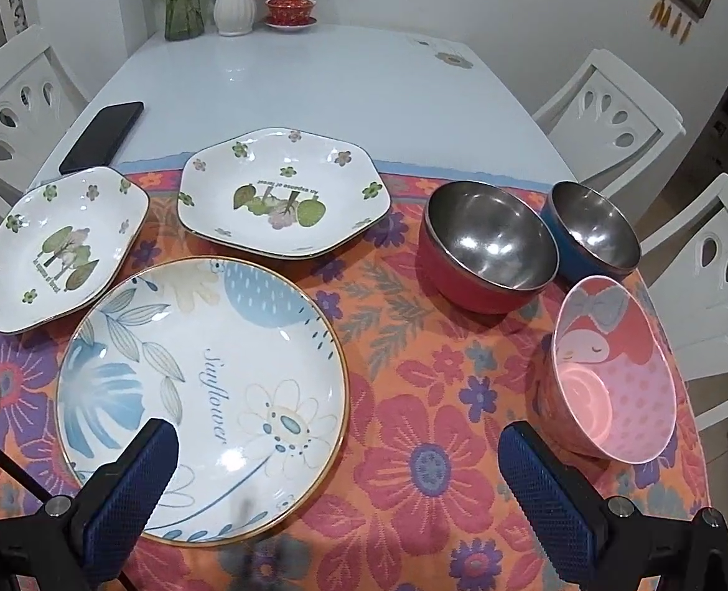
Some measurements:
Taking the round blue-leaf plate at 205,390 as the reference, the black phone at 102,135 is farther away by 15.8 centimetres.
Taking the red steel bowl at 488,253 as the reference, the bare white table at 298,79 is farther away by 20.7 centimetres.
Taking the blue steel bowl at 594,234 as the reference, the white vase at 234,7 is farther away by 23.1 centimetres.
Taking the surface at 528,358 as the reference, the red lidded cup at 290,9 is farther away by 33.6 centimetres.
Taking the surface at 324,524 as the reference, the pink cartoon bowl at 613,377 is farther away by 7.9 centimetres.
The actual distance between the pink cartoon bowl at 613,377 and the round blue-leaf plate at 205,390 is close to 33.7 centimetres.
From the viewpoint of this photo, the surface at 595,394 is 29.1 centimetres away.
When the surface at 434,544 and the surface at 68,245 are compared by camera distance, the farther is the surface at 68,245.
